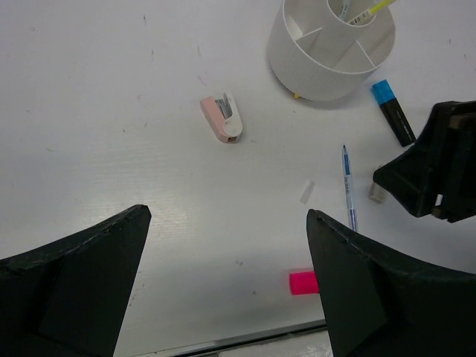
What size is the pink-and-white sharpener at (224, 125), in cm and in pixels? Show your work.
Real size ~ 5.8 cm
Edges: (216, 100), (231, 143)
Size in pixels = sqrt((231 - 216)**2 + (143 - 100)**2) = 46 px
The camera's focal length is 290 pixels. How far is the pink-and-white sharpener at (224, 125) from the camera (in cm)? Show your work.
Distance from the camera = focal length * real size / size in pixels = 290 * 5.8 / 46 = 36.6 cm
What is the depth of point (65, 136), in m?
0.36
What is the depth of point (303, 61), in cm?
34.1
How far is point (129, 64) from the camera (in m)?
0.39
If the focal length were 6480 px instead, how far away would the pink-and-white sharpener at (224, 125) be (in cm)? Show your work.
Distance from the camera = focal length * real size / size in pixels = 6480 * 5.8 / 46 = 817.0 cm
